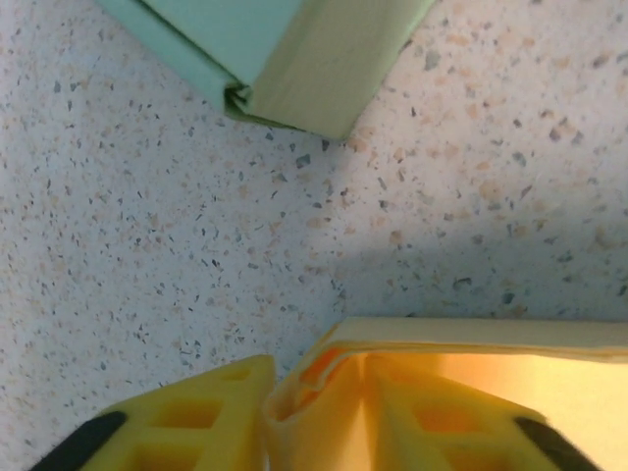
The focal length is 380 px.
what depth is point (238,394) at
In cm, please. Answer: Around 7.0 centimetres.
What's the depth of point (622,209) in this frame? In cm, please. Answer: It's roughly 7.8 centimetres from the lens.
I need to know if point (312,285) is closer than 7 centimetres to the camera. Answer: No.
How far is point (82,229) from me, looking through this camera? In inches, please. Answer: That's 5.8 inches.
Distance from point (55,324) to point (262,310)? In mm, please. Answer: approx 108 millimetres
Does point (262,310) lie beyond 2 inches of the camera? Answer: Yes.
